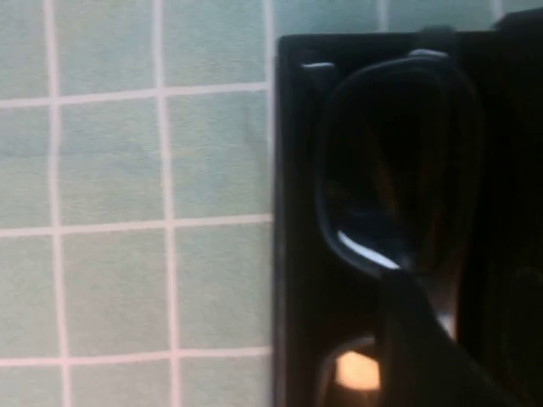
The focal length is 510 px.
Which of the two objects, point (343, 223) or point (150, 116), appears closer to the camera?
point (343, 223)

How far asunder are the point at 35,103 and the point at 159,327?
92 millimetres

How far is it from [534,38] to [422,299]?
8.7 cm

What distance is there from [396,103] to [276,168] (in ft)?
0.167

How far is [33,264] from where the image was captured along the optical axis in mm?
185

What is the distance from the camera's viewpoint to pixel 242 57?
0.599ft

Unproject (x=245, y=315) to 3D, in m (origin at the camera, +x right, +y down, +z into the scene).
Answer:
(-0.007, 0.038, 0.183)

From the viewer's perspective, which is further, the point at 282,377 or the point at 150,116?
the point at 150,116

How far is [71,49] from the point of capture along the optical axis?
7.29 inches

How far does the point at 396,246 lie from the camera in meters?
0.148

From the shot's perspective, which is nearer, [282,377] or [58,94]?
[282,377]

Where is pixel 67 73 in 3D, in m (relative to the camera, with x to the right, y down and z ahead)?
(-0.071, -0.049, 0.185)

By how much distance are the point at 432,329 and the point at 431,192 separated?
0.067m

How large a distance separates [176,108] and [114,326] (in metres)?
0.082

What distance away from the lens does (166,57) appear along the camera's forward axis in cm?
18.3

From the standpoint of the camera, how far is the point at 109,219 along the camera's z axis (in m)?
0.184

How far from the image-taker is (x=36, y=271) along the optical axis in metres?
0.185

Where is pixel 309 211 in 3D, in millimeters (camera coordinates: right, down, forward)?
(13, 1, 150)

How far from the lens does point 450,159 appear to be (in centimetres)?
14.6

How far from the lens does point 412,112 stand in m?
0.146

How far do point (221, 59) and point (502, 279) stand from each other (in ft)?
0.382
